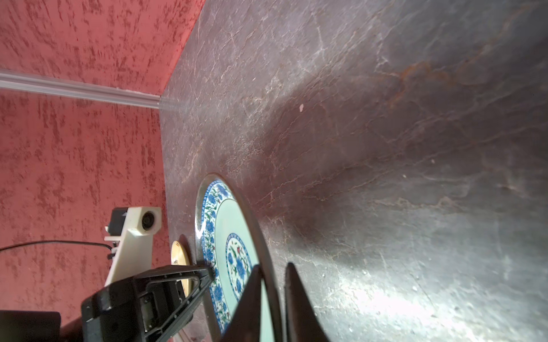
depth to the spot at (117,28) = 44cm
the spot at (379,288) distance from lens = 15cm
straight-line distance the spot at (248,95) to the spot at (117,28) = 42cm
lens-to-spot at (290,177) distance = 22cm
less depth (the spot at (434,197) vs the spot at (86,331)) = the spot at (434,197)
